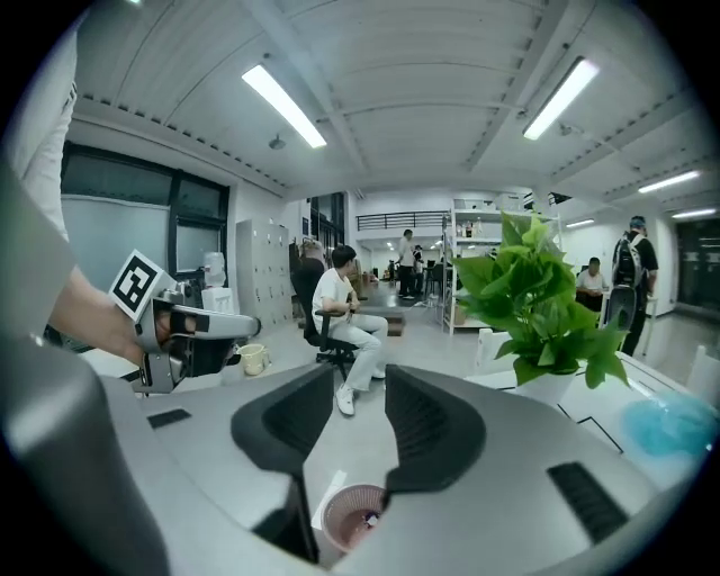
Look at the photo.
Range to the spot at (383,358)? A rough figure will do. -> 1.9 meters.
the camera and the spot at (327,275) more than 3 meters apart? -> No.
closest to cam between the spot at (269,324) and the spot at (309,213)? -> The spot at (269,324).
